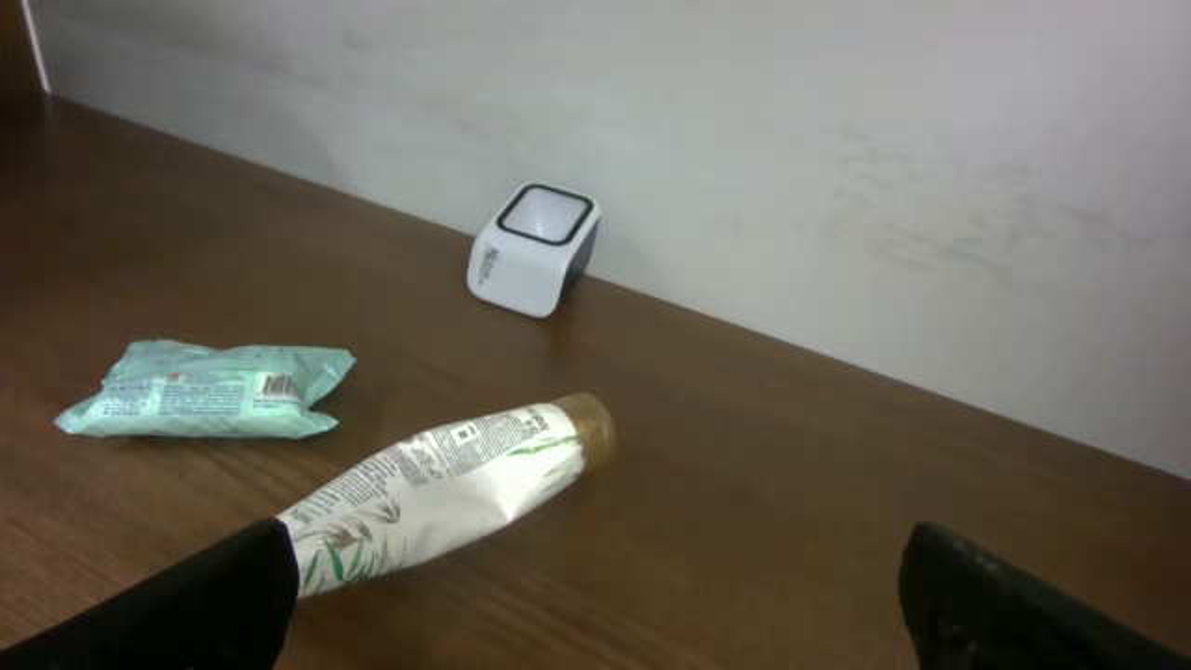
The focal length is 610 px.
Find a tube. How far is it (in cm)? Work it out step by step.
Location: (436, 492)
Opposite edges: (422, 432), (468, 540)
Apparent span = sqrt((468 - 422)^2 + (540 - 432)^2) = 117 px
True span ≈ 6.1 cm
Depth = focal length * true span / apparent span = 610 * 6.1 / 117 = 31.8 cm
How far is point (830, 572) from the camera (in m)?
0.349
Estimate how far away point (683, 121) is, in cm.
57.5
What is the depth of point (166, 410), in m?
0.314
